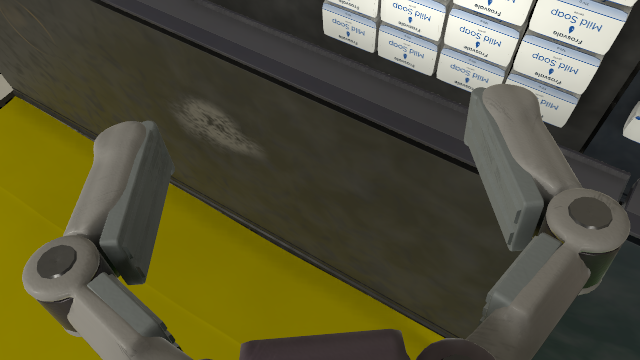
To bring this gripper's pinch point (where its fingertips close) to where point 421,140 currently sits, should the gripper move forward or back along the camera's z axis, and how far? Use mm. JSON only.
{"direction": "forward", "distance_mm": 274}

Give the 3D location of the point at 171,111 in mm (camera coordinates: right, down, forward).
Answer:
(-177, -82, 610)

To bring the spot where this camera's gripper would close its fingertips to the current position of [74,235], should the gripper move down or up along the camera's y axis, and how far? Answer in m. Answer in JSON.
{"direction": "down", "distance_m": 0.022}

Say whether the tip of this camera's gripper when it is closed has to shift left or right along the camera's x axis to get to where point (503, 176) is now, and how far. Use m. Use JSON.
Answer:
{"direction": "right", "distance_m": 0.036}

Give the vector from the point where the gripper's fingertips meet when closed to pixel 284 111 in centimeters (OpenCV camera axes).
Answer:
(-3.1, -5.1, 35.1)

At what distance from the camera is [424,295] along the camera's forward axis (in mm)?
608

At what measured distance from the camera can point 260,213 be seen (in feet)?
2.308

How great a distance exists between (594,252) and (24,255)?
831mm

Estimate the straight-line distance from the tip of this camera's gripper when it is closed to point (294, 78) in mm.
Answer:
321

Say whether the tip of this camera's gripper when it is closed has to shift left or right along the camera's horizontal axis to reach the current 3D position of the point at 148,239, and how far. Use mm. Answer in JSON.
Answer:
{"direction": "left", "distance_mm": 34}

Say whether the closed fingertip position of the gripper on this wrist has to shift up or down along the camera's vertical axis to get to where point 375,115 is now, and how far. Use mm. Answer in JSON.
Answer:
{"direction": "up", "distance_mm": 39}

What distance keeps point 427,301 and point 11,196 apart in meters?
0.659

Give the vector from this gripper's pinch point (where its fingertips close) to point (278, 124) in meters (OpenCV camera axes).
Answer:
(-0.039, -0.041, 0.375)

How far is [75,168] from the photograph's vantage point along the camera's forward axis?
837mm

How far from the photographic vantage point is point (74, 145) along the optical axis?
33.98 inches

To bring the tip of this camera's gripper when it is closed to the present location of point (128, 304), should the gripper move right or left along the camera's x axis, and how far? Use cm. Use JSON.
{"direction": "left", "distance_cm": 3.0}

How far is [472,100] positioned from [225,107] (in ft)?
1.443

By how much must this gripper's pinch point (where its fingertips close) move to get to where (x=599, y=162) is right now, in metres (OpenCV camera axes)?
(0.197, 0.000, 0.240)

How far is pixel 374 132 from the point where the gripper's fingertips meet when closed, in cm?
30.4

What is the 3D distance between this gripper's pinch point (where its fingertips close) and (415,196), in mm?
349
